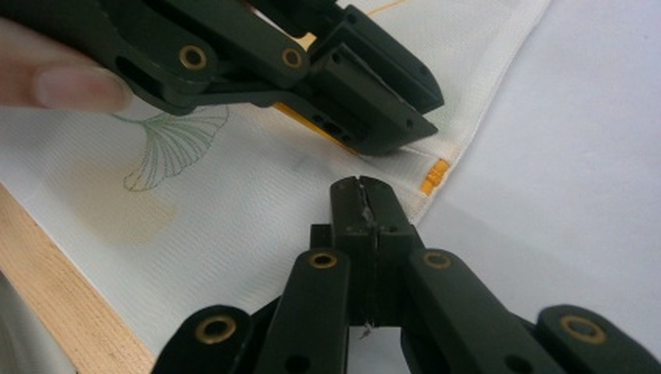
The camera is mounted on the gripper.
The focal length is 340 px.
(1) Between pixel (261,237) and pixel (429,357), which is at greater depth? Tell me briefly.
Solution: Pixel (261,237) is deeper.
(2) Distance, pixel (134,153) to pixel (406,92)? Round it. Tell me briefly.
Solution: I get 11 centimeters.
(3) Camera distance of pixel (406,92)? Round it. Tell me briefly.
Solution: Somewhere near 10 centimeters.
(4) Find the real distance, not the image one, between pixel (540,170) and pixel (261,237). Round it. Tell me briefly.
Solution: Close to 9 centimeters.
